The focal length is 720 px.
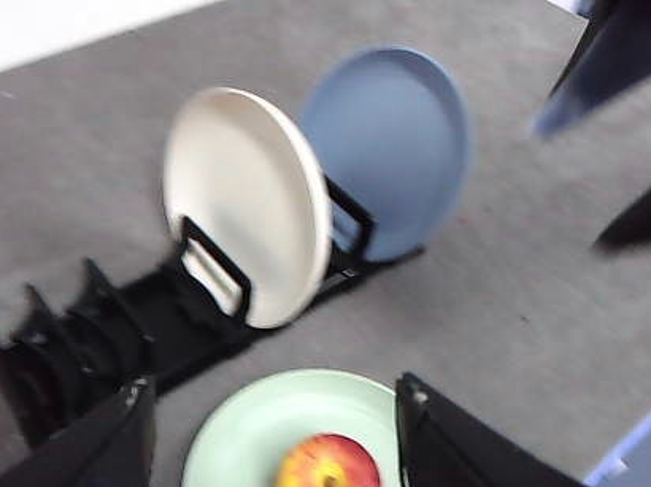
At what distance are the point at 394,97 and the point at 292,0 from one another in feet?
1.356

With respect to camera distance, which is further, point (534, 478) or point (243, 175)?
point (243, 175)

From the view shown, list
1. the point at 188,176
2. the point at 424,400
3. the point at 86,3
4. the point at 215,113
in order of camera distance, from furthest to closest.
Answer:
the point at 86,3, the point at 188,176, the point at 215,113, the point at 424,400

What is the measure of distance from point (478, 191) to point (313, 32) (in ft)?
1.150

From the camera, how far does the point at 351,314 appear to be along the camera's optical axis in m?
0.651

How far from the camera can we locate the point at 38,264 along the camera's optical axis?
0.666 meters

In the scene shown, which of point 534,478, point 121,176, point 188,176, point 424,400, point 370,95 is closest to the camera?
point 534,478

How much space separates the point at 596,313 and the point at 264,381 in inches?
12.65

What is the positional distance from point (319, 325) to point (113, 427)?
55.0 cm

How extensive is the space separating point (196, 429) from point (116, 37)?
591 millimetres

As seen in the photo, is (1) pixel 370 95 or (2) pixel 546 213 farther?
(2) pixel 546 213

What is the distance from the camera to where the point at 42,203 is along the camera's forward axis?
719mm

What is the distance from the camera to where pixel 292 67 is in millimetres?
916

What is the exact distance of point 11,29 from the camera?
0.857m

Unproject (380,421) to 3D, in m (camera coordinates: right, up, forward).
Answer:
(0.043, -0.139, 0.566)

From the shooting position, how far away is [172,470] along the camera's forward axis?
1.762 feet

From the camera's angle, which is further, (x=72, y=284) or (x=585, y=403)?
(x=72, y=284)

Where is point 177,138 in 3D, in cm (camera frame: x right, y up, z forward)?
(-13.1, 9.3, 63.2)

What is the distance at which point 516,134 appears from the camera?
852 millimetres

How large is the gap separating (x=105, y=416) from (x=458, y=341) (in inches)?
22.23

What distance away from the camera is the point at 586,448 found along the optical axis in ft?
1.904

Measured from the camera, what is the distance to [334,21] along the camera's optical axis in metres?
0.998

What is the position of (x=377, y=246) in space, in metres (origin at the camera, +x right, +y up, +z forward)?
(0.048, -0.003, 0.670)
